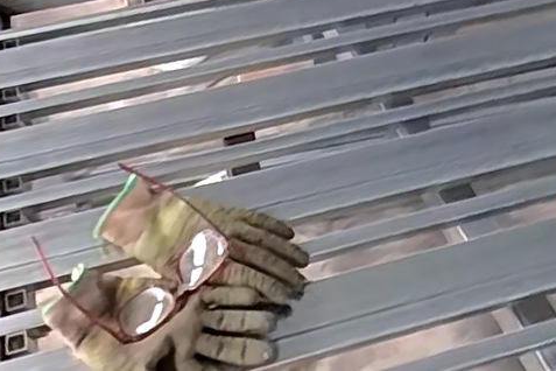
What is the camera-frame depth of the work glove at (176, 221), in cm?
77.4
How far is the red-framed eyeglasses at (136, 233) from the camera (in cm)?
76.3
